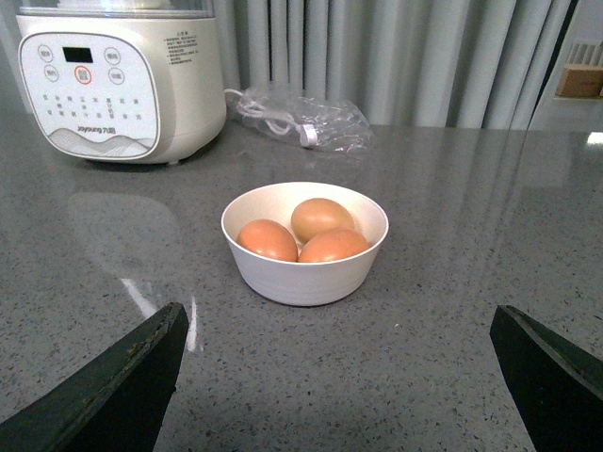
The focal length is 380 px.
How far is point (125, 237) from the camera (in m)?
0.330
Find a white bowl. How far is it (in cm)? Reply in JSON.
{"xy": [287, 282], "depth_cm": 23.5}
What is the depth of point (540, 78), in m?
0.621
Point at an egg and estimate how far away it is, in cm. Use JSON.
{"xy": [265, 237], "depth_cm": 25.5}
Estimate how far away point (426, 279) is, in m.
0.287
